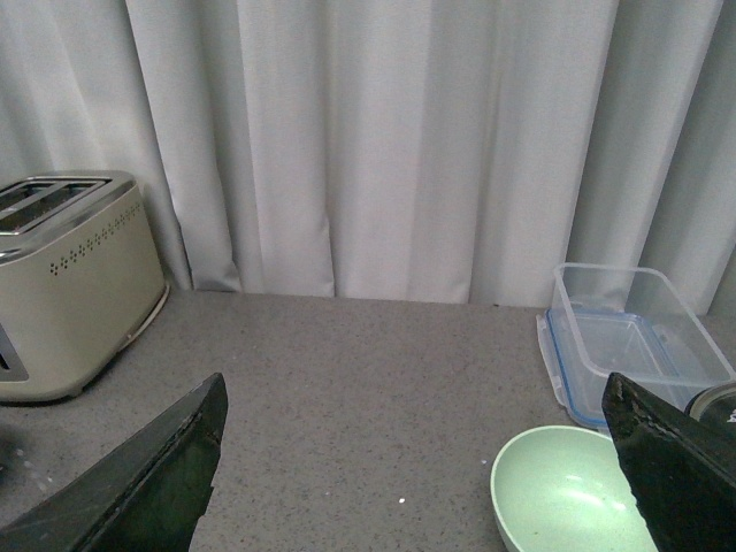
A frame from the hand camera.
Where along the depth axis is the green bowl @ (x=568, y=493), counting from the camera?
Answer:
37.9 cm
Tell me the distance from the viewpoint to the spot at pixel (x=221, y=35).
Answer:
52.1 cm
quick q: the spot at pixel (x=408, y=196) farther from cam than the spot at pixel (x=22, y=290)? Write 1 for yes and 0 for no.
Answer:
1
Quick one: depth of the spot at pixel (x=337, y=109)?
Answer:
54.2 cm
